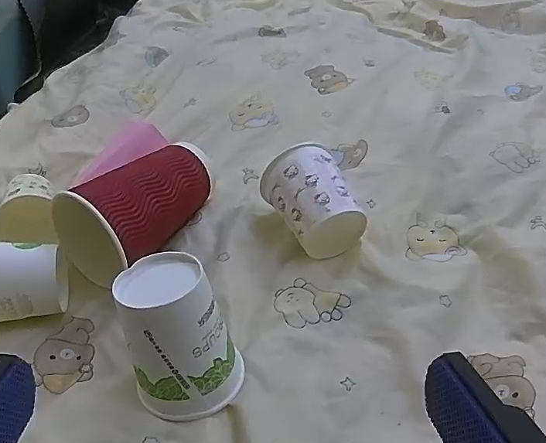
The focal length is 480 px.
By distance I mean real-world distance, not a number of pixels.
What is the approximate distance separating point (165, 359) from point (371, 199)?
0.238 metres

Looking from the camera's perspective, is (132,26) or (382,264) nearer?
(382,264)

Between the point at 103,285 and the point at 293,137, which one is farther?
the point at 293,137

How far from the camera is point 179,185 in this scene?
37.7 centimetres

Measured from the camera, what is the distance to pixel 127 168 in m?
0.362

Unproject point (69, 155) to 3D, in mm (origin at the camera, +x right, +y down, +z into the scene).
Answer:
(-217, -72, 475)

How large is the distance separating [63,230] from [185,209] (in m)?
0.100

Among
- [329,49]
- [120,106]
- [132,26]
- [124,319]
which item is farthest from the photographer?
[132,26]

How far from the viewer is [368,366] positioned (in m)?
0.285

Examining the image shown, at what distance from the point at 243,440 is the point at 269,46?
0.599 meters

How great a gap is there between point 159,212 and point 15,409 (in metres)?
0.269

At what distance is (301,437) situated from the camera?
0.247 metres

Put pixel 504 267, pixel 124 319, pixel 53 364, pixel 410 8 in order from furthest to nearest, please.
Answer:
pixel 410 8 > pixel 504 267 > pixel 53 364 > pixel 124 319

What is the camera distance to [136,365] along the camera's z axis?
0.255m

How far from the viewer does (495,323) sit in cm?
30.0

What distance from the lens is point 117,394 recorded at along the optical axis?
0.901ft

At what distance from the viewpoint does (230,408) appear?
26.7cm

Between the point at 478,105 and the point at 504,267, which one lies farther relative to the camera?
the point at 478,105

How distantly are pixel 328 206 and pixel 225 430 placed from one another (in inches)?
6.66

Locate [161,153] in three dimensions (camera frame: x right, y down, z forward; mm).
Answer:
(-93, -57, 390)

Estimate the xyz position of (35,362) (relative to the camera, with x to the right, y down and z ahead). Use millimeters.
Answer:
(-164, 99, 294)

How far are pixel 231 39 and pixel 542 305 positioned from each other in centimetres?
60.0

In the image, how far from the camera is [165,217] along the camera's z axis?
1.184ft
